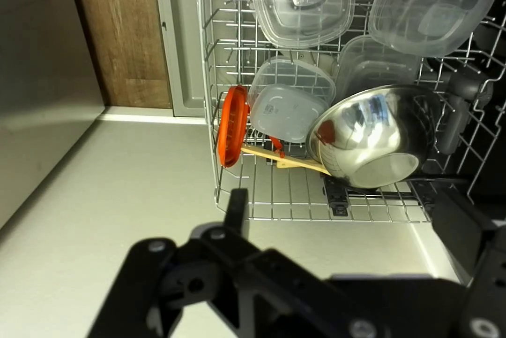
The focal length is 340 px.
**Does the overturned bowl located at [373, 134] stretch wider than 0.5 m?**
No

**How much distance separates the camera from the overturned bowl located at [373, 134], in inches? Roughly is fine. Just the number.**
25

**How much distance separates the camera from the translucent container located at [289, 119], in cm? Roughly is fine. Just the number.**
68

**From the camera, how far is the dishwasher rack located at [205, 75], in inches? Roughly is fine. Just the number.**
22

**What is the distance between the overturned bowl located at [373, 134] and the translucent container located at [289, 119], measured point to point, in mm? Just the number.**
163

